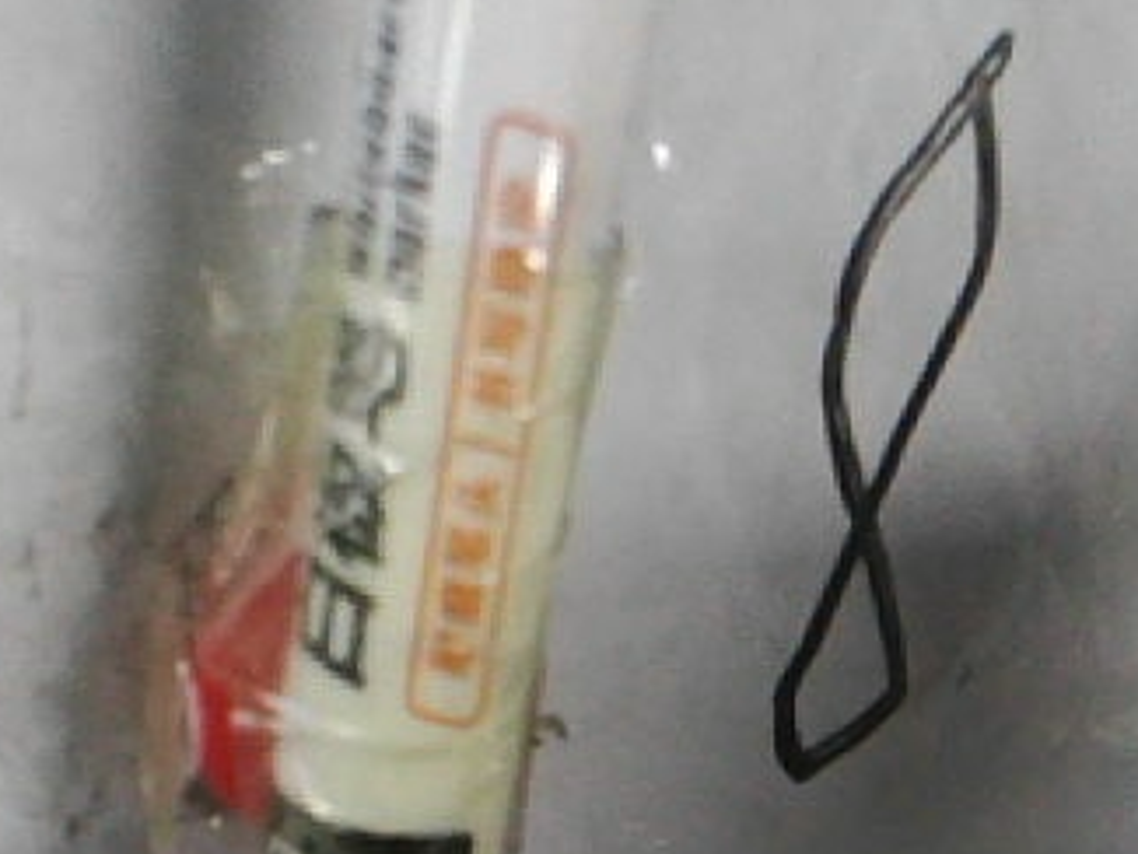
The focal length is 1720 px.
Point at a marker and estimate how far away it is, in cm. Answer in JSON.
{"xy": [467, 236], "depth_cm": 9.1}
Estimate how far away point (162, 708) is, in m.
0.111
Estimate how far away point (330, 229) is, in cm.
9.5
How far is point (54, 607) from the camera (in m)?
0.105
